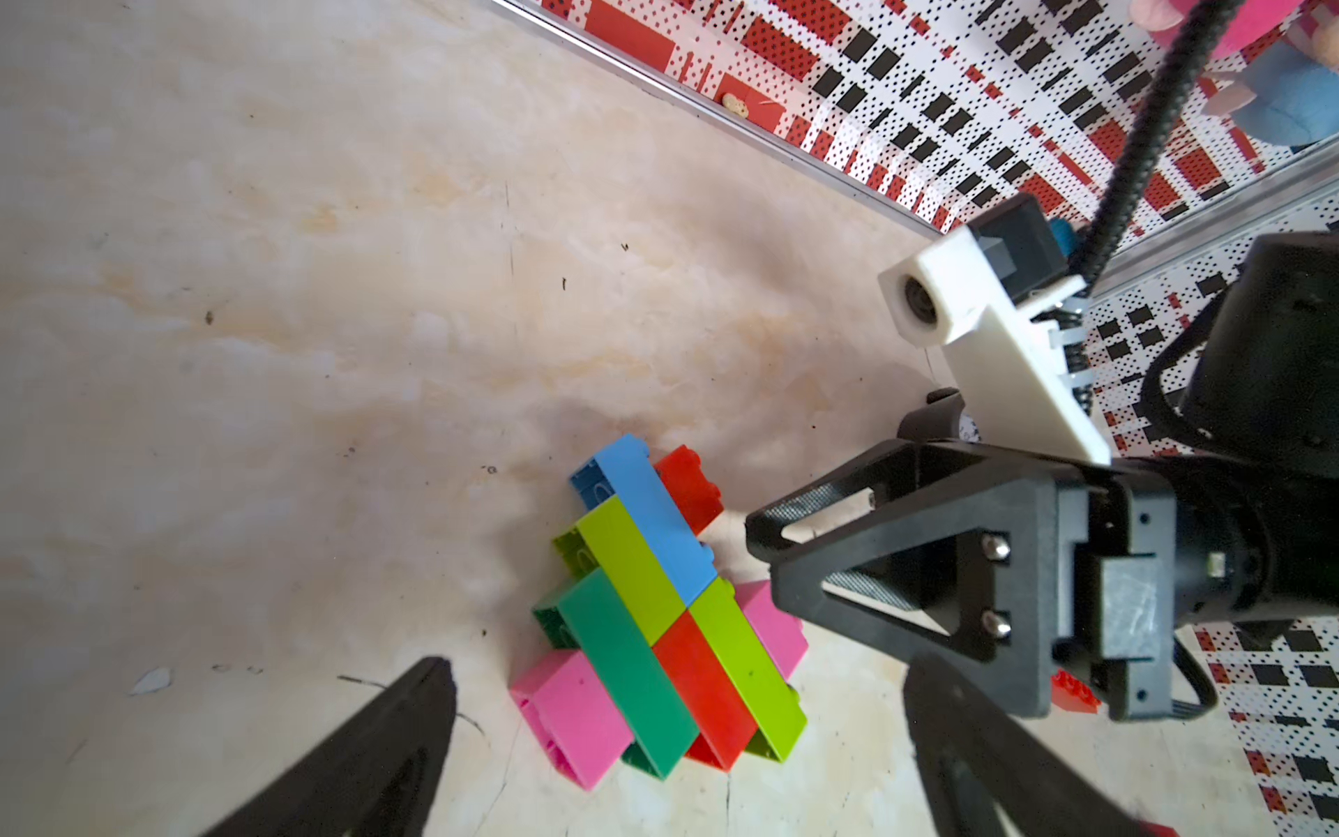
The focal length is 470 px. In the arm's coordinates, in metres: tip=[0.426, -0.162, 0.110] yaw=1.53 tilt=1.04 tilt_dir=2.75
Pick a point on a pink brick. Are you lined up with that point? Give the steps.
Pink brick: pixel (560, 695)
Spot straight below the gripper: (567, 678)
Offset right in the image ≈ -0.002 m
Offset up in the image ≈ -0.004 m
Image right, in the arm's axes = (cos(yaw), sin(yaw)) = (cos(1.53), sin(1.53)) = (0.041, 0.999)
Image up, in the arm's axes = (-sin(yaw), cos(yaw)) = (-0.999, 0.041)
Move = offset right * image right + offset up * image up = -0.002 * (0.041, 0.999) + (-0.004) * (-0.999, 0.041) = (0.004, -0.002) m
Target = tip + move = (0.426, -0.162) + (0.004, -0.002) = (0.430, -0.164) m
Distance to move = sqrt(0.004^2 + (-0.002)^2) = 0.004 m
Lined up (within 0.02 m)? 0.004 < 0.02, so yes
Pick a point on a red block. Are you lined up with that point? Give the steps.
Red block: pixel (685, 655)
Spot straight below the gripper: (567, 678)
Offset right in the image ≈ 0.043 m
Offset up in the image ≈ 0.007 m
Image right, in the arm's axes = (cos(yaw), sin(yaw)) = (cos(1.53), sin(1.53)) = (0.041, 0.999)
Image up, in the arm's axes = (-sin(yaw), cos(yaw)) = (-0.999, 0.041)
Move = offset right * image right + offset up * image up = 0.043 * (0.041, 0.999) + 0.007 * (-0.999, 0.041) = (-0.005, 0.043) m
Target = tip + move = (0.426, -0.162) + (-0.005, 0.043) = (0.421, -0.119) m
Distance to move = sqrt((-0.005)^2 + 0.043^2) = 0.043 m
Lined up (within 0.02 m)? 0.043 >= 0.02, so no
